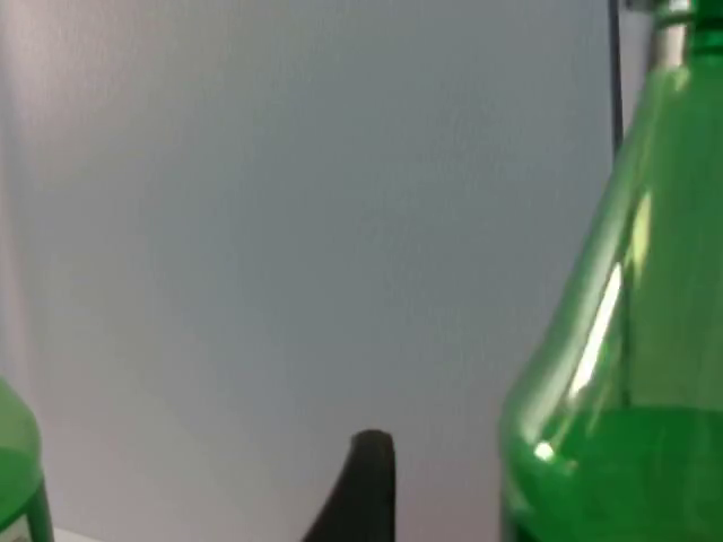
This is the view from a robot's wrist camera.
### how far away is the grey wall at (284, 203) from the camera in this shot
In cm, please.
28.8 centimeters

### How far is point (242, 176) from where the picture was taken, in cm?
29.6 centimeters

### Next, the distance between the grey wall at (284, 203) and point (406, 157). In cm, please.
6.0 centimeters

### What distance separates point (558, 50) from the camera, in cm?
22.2 centimeters

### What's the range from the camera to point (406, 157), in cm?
25.6 centimeters

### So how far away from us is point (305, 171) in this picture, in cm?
28.0 centimeters

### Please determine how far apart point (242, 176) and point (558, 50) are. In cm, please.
13.9 centimeters

